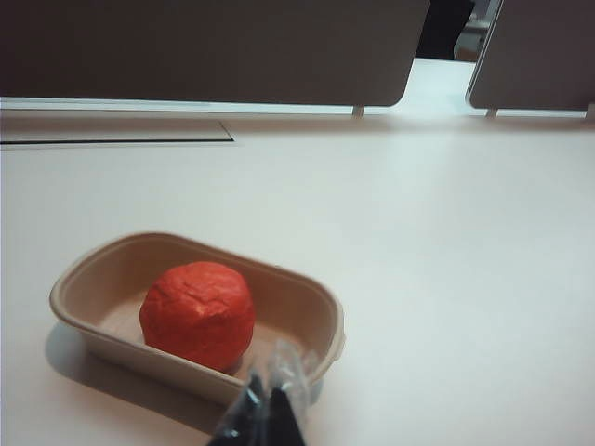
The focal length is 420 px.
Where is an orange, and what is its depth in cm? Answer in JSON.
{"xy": [197, 314], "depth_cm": 25.1}
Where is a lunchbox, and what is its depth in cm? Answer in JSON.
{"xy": [70, 307], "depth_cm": 27.6}
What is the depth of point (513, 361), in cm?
34.5
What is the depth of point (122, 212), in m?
0.450
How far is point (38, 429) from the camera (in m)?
0.245
